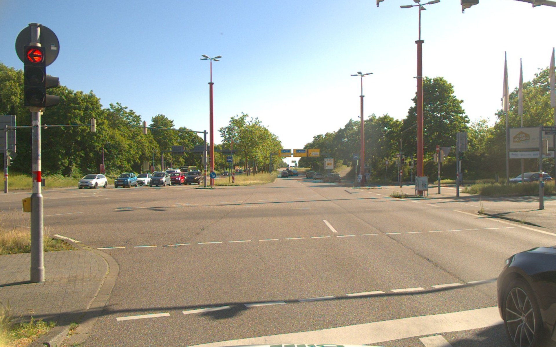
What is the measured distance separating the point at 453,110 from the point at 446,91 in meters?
2.73

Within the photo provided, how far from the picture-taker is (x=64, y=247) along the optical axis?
31.6 ft

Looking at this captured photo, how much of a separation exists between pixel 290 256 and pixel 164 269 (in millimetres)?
2397

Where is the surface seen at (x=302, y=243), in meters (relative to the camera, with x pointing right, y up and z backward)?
(0.46, -1.56, -10.53)

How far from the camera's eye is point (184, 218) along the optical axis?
15650mm

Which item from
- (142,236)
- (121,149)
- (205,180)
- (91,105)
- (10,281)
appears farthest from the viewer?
(121,149)

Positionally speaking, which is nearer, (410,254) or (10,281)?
(10,281)

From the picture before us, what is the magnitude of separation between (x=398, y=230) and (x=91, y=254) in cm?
782

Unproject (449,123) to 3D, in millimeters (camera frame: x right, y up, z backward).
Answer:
(22595, 6050, -63277)

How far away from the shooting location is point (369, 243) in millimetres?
10655

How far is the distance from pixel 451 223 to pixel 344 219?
3.37 m

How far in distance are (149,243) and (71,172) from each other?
206 ft

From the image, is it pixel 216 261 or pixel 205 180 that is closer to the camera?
pixel 216 261

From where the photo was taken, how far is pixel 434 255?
8.99 m

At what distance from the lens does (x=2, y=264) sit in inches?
315

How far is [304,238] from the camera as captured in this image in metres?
11.2

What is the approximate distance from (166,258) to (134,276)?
1.51 metres

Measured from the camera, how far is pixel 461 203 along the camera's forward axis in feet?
76.2

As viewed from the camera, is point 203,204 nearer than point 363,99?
Yes

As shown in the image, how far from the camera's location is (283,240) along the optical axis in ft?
35.9

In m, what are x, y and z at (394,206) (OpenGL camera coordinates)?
(5.03, -1.55, -21.03)

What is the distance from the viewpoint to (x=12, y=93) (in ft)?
245

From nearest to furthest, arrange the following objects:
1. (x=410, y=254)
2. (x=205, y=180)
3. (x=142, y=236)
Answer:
(x=410, y=254) → (x=142, y=236) → (x=205, y=180)
